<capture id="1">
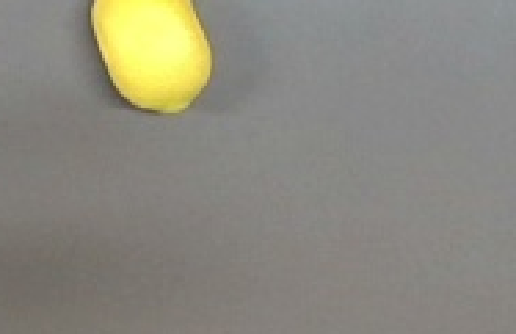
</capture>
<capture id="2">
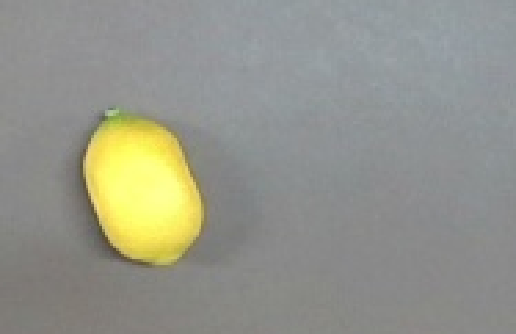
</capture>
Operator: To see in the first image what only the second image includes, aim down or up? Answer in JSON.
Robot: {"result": "up"}
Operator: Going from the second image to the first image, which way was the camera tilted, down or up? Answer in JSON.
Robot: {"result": "down"}
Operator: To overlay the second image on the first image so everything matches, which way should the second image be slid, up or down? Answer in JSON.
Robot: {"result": "up"}
